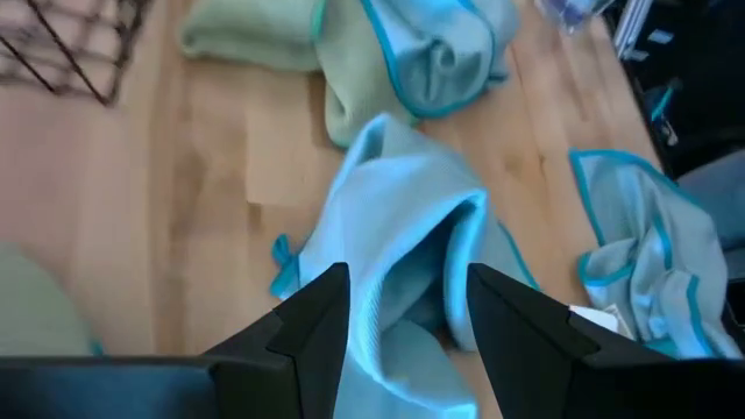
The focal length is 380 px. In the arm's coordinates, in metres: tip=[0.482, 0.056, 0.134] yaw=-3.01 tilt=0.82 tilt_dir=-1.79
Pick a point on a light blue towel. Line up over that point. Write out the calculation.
Light blue towel: at (396, 251)
Spot straight below the gripper: (315, 330)
Error right in the image: about 0.016 m
Error up in the image: about 0.024 m
Image right, in the arm's axes = (cos(yaw), sin(yaw)) = (cos(-3.01), sin(-3.01)) = (-0.991, -0.131)
Image up, in the arm's axes = (-sin(yaw), cos(yaw)) = (0.131, -0.991)
Move = error right * image right + error up * image up = 0.016 * (-0.991, -0.131) + 0.024 * (0.131, -0.991) = (-0.013, -0.026) m
Target = tip + move = (0.482, 0.056) + (-0.013, -0.026) = (0.469, 0.030) m
Distance to move = sqrt((-0.013)^2 + (-0.026)^2) = 0.029 m
Already lined up (within 0.02 m)? 0.029 >= 0.02, so no
